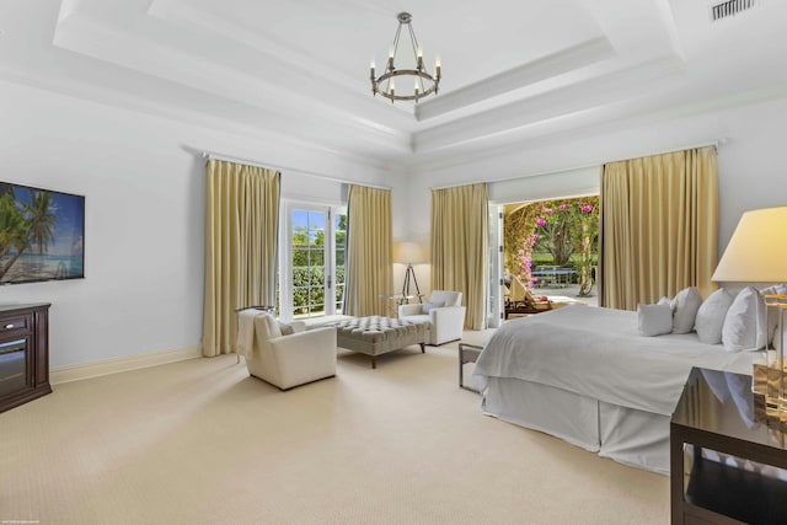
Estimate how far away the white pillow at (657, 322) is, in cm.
265.8
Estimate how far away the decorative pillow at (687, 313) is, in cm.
272.1
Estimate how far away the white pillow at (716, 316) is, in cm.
246.3
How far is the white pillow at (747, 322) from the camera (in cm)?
221.9
